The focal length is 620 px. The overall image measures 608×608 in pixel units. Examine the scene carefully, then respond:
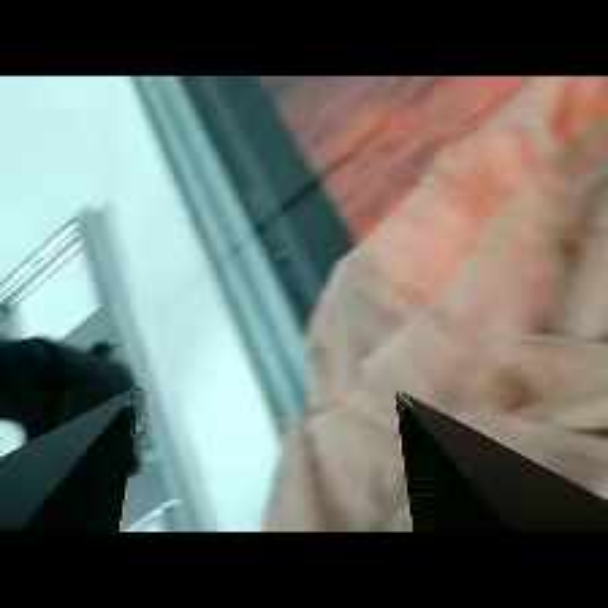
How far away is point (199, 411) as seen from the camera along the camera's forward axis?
0.486 m

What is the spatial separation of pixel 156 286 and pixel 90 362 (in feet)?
0.357

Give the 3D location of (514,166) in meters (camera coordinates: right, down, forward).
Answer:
(0.153, -0.104, 0.380)

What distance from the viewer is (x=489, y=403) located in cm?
33.0

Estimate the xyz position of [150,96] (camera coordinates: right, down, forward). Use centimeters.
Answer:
(-12.1, -25.8, 66.6)

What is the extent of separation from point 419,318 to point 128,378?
10.36 inches

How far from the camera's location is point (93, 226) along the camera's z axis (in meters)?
0.648

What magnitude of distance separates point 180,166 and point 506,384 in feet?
1.280

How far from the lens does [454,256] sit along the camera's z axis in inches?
14.96

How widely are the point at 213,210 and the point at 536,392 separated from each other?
1.083 feet

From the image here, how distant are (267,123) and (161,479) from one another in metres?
0.317

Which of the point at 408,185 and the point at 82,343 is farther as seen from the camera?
the point at 82,343

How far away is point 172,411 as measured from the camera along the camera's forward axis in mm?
500

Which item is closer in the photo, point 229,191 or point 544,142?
point 544,142

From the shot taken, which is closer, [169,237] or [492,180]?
[492,180]

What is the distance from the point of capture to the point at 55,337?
63.2 cm

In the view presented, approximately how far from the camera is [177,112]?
630mm

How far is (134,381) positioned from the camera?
0.532 m

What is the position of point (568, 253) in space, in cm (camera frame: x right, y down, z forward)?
(16.8, -4.6, 34.3)

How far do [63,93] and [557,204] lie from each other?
2.089 feet

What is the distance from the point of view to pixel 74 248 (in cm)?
65.5
